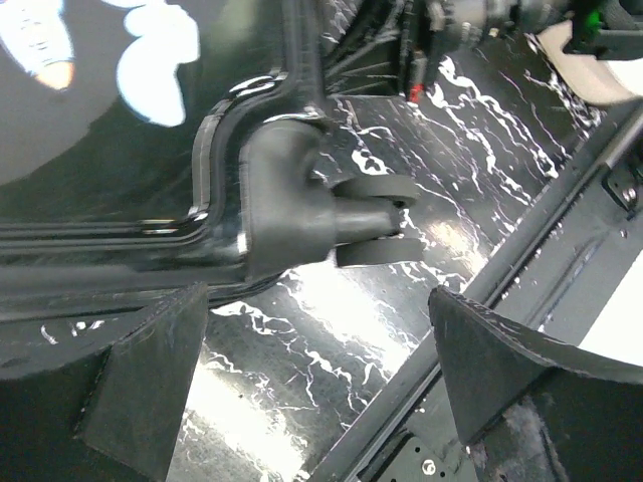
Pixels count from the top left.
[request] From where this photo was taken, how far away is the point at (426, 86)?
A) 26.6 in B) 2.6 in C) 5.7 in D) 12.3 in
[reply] D
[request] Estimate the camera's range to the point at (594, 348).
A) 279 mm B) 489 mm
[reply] B
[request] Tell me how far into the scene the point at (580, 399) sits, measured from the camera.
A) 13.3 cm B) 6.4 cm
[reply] B
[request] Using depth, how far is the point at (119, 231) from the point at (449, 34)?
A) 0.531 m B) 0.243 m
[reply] B
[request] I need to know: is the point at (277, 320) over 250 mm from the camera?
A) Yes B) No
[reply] A
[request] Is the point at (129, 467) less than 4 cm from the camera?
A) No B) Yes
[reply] A
